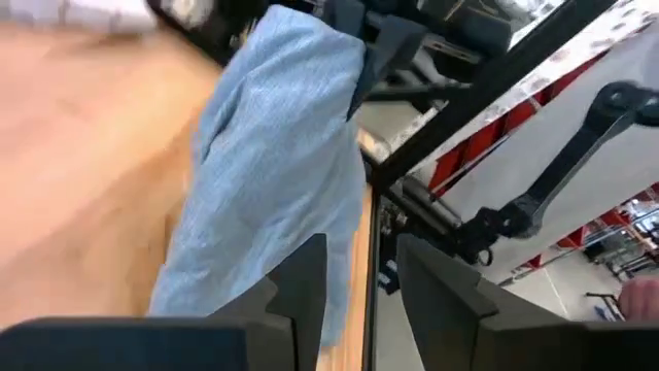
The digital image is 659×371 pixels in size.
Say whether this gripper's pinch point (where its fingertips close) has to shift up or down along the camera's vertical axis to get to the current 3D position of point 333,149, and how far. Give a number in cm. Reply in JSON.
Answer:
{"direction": "up", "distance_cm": 4.7}

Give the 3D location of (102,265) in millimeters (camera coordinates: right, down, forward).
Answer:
(-172, 58, 248)

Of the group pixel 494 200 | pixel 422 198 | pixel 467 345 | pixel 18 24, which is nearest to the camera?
pixel 467 345

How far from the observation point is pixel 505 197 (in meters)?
2.146

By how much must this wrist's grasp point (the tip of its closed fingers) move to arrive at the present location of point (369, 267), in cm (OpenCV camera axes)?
(4.1, 9.0, 35.3)

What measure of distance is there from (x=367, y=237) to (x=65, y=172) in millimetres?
368

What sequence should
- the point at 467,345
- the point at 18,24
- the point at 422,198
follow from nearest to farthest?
the point at 467,345, the point at 18,24, the point at 422,198

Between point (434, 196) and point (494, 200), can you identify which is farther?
point (494, 200)

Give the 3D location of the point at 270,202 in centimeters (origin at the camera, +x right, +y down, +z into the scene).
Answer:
(-4.3, 1.0, 23.1)

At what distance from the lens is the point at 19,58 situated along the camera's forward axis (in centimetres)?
30.4

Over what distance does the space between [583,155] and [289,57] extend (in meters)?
0.558

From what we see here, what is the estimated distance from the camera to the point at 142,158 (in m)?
0.328

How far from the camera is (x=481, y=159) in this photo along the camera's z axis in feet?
6.798

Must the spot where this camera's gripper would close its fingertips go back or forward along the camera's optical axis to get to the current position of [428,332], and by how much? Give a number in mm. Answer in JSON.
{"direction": "back", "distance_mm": 29}

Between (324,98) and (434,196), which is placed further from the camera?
(434,196)

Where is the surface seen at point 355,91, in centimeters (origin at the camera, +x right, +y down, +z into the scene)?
(1.6, -6.8, 23.4)

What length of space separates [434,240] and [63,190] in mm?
584

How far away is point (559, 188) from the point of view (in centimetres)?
58.4

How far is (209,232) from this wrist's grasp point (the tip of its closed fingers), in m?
0.136

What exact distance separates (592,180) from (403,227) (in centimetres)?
187.8

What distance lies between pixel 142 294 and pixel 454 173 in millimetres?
2189

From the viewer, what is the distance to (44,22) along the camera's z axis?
0.343 m

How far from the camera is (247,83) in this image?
0.705ft

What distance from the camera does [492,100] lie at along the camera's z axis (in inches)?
19.26

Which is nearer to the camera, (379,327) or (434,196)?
(379,327)

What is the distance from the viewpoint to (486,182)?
83.87 inches

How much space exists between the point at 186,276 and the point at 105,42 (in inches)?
13.37
